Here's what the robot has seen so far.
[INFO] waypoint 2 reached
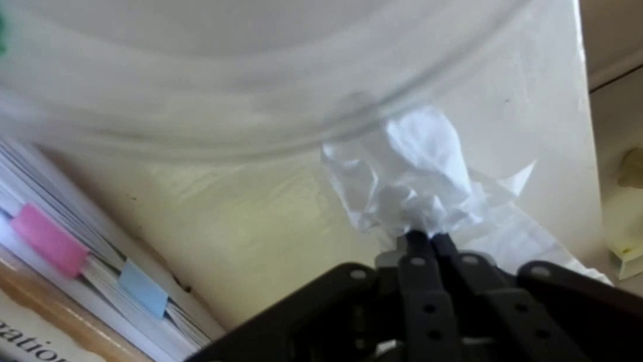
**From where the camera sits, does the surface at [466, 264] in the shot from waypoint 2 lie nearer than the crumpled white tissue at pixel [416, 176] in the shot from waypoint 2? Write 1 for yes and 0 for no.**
1

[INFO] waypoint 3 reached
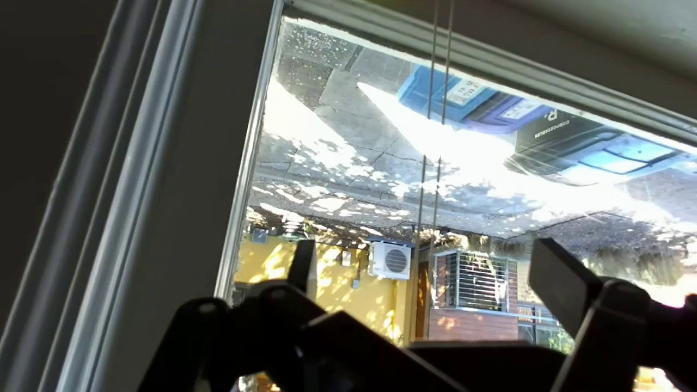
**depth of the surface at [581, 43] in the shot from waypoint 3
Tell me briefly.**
Roughly 34.3 centimeters from the viewpoint.

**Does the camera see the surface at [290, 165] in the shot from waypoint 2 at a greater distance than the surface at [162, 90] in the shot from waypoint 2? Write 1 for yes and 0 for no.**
1

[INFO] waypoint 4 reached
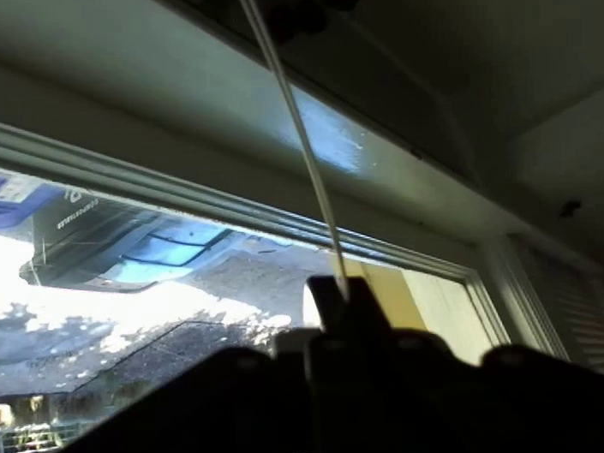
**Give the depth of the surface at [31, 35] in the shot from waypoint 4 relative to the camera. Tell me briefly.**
It's about 33.2 centimeters away.

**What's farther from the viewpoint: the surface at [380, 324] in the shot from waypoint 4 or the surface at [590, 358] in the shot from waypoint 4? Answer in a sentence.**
The surface at [590, 358] in the shot from waypoint 4 is further.

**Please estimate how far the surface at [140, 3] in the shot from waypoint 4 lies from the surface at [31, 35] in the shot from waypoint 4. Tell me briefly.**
I get 6.3 centimeters.

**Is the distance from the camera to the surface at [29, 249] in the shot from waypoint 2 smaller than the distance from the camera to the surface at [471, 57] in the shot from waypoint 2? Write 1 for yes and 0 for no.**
1

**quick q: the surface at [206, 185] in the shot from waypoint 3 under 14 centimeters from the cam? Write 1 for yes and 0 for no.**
0

